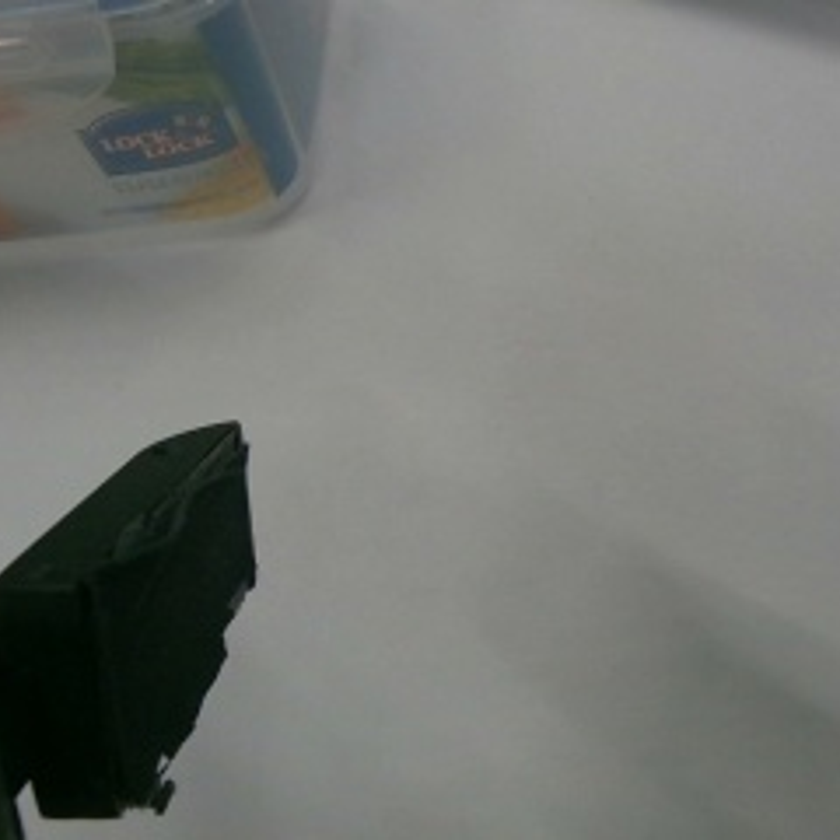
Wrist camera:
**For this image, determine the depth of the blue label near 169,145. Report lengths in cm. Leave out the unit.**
16.5

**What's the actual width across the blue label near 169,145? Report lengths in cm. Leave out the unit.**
1.4

